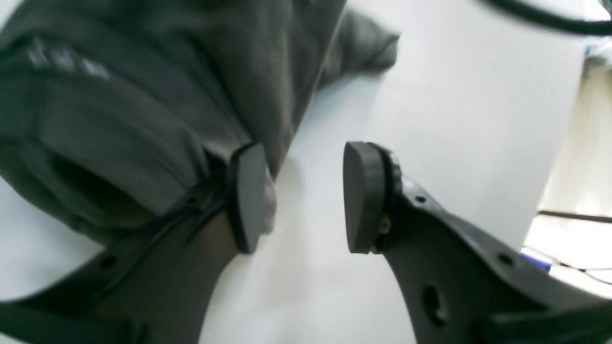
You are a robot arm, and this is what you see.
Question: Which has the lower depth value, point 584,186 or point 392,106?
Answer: Point 392,106.

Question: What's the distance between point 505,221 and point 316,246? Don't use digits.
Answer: Fourteen centimetres.

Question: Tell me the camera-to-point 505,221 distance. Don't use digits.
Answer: Nineteen centimetres.

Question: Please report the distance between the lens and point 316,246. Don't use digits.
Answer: Eighteen centimetres.

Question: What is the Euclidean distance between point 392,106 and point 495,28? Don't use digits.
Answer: Ten centimetres.

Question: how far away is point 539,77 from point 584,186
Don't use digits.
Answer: One hundred forty centimetres.

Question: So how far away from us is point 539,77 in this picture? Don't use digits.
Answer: Nineteen centimetres.

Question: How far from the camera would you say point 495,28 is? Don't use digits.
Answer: Nineteen centimetres.

